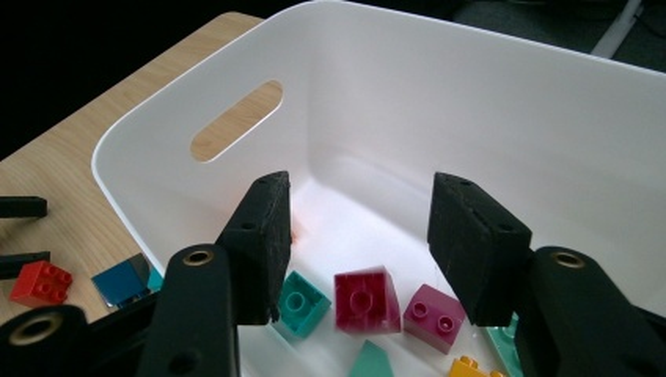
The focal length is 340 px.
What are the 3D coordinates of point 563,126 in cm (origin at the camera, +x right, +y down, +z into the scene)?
(11.9, -3.2, 17.5)

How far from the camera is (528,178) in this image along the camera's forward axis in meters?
0.21

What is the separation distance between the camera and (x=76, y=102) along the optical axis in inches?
28.97

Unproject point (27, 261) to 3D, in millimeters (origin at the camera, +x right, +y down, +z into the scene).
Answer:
(-271, 65, 302)

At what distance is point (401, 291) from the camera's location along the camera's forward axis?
0.25 metres

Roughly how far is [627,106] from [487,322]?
135mm

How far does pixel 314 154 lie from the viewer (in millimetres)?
315

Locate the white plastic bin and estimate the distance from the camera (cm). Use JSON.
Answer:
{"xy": [550, 142], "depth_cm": 18.5}

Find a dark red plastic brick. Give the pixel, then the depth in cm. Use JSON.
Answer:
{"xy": [362, 299], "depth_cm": 19.6}

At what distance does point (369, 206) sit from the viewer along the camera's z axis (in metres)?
0.29

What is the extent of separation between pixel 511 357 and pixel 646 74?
156 mm

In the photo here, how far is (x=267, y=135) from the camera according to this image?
27.0 cm

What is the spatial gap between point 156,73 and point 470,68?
1.607 ft

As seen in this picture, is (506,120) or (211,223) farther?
(211,223)

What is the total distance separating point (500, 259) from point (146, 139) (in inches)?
7.74

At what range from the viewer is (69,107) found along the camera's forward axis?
73.1cm

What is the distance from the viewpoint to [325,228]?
290mm

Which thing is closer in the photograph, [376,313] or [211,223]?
[376,313]

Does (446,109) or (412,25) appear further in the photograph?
(446,109)
